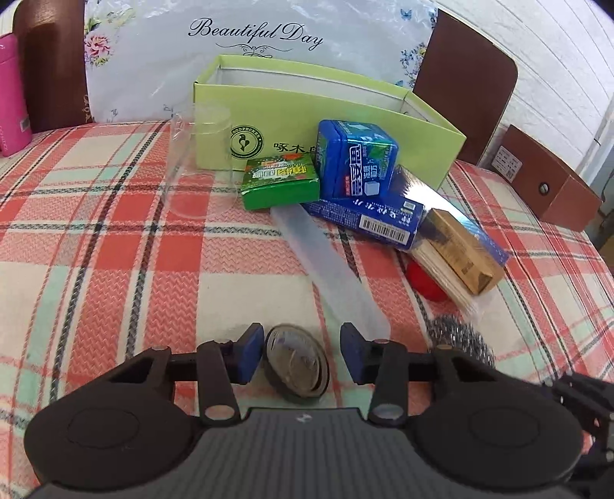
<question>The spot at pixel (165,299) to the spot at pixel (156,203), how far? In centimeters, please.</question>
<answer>9.4cm</answer>
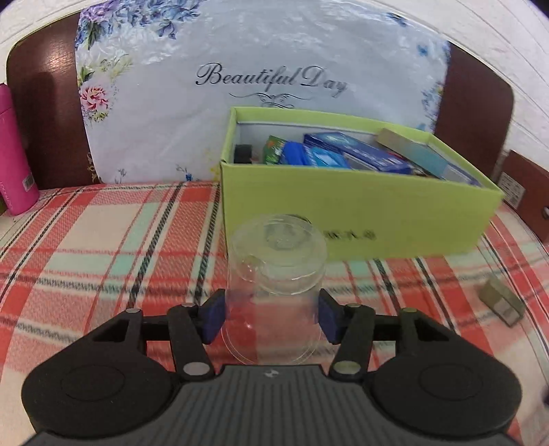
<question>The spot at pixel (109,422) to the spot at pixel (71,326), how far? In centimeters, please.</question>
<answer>15.6cm</answer>
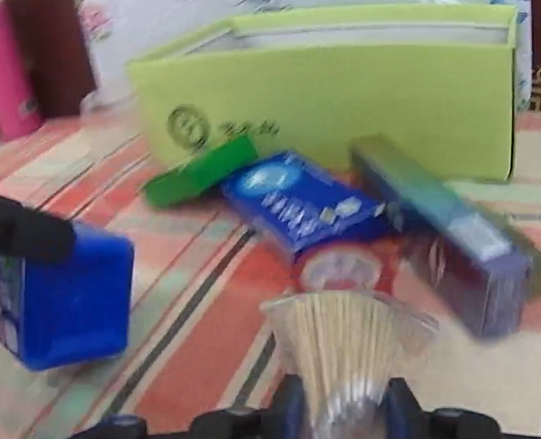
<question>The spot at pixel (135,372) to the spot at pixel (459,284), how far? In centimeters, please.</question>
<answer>14.8cm</answer>
